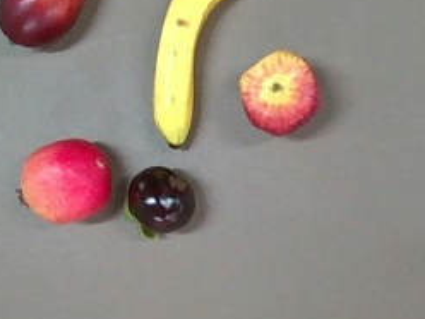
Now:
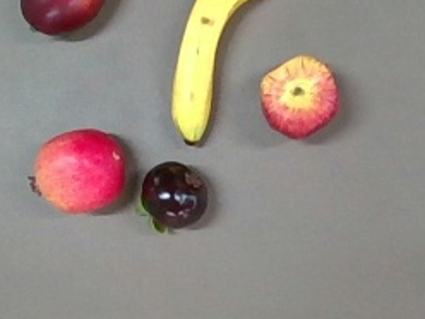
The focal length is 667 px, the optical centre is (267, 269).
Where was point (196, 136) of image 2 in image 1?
[179, 139]
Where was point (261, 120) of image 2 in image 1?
[244, 119]
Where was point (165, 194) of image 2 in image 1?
[151, 199]
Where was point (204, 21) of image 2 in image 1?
[180, 23]
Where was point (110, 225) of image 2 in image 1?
[100, 233]
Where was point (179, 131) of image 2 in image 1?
[162, 135]
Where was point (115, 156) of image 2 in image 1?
[100, 165]
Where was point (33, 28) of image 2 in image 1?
[11, 41]
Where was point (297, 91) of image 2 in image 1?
[275, 87]
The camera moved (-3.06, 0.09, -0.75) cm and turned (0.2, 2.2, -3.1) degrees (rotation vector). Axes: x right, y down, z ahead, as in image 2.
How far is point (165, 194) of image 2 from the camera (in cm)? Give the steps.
Match in image 1: (151, 199)
Lens distortion: small
With the camera's turn undone = (151, 199) rotated by (-0.2, -2.2, 3.1) degrees = (128, 194)
Shift in x = 128 - 165 = -37 px
Pixels from centre = 128 - 267 = -139 px
Depth = (focal length * move right - pixels from centre * move ahead) / shift = (667 * (-3.06) - (-139) * (-0.75)) / (-37) = (-2041.02 - 104.25) / (-37) = -2145.27 / (-37) = 58.0 cm
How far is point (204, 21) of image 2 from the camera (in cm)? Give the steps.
Match in image 1: (180, 23)
Lens distortion: small
With the camera's turn undone = (180, 23) rotated by (-0.2, -2.2, 3.1) degrees = (167, 19)
Shift in x = 167 - 204 = -37 px
Pixels from centre = 167 - 267 = -100 px
Depth = (focal length * move right - pixels from centre * move ahead) / shift = (667 * (-3.06) - (-100) * (-0.75)) / (-37) = (-2041.02 - 75) / (-37) = -2116.02 / (-37) = 57.2 cm
